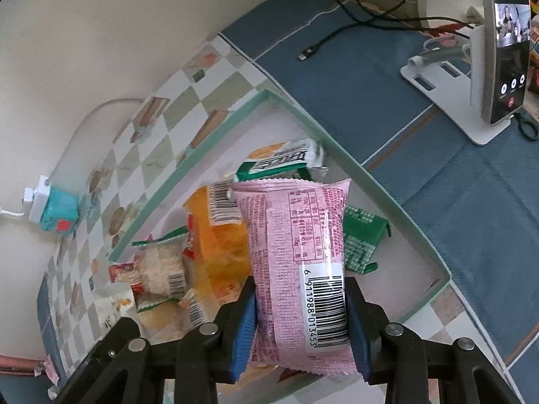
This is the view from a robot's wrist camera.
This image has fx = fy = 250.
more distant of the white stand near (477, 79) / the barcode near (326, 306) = the white stand
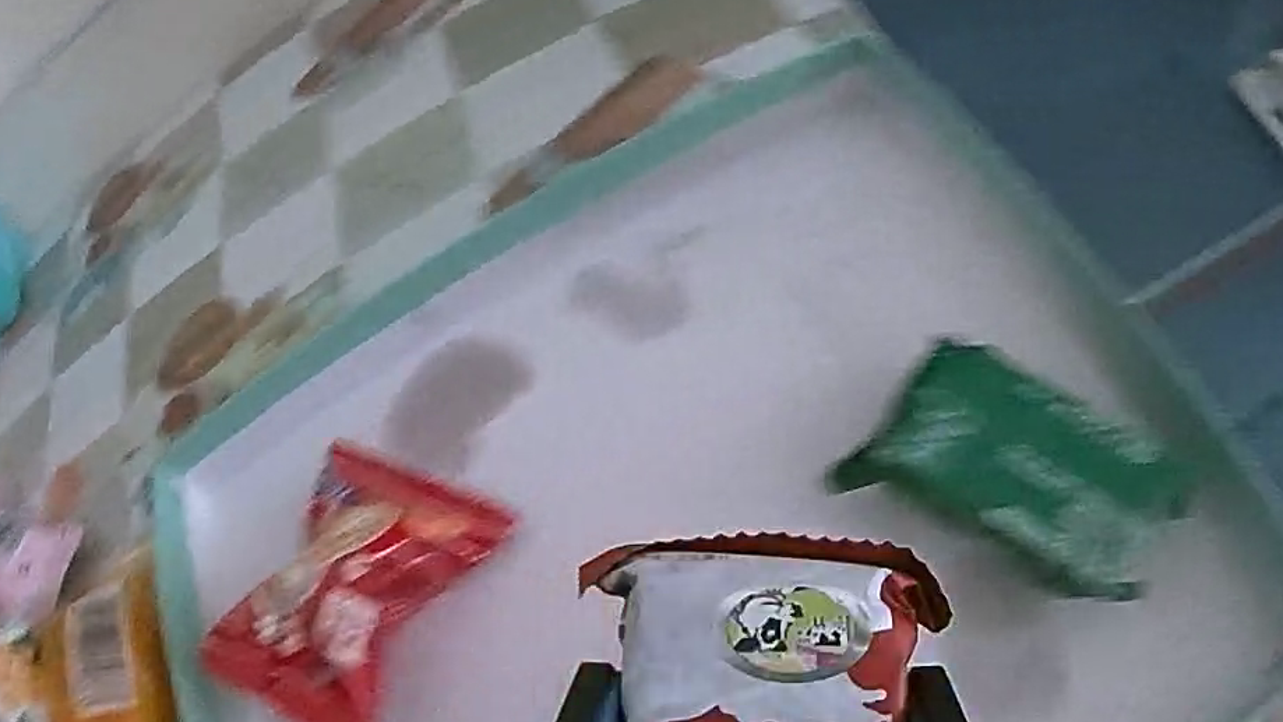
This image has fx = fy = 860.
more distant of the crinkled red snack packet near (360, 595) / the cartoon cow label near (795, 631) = the crinkled red snack packet
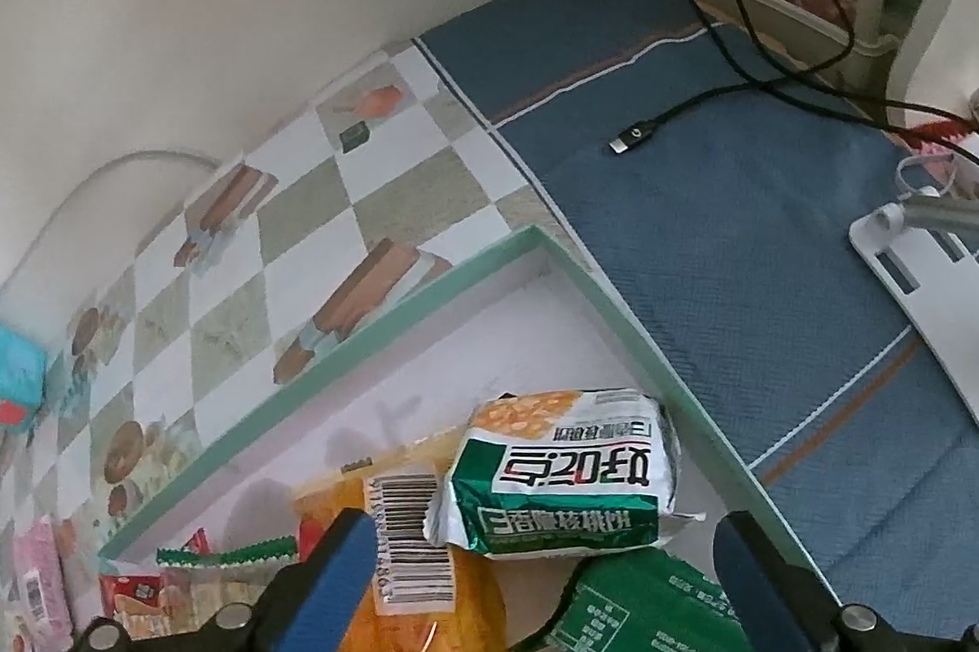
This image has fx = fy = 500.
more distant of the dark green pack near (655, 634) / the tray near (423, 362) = the tray
